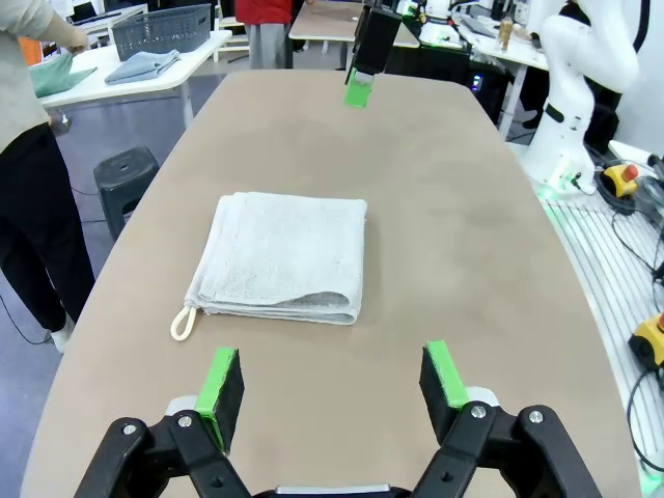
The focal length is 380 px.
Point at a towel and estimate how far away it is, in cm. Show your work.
Position in the image: (285, 254)
Edges: (198, 265), (362, 274)
Apparent span = sqrt((362 - 198)**2 + (274 - 265)**2) = 164 px
Physical span ~ 18.1 cm
Distance = focal length * physical span / apparent span = 380 * 18.1 / 164 = 41.9 cm
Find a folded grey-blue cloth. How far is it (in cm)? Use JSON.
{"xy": [140, 64], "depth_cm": 81.7}
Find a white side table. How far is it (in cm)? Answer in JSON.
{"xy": [195, 61], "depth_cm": 94.7}
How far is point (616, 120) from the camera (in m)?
2.33
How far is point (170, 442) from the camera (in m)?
0.09
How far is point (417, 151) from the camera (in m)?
0.60
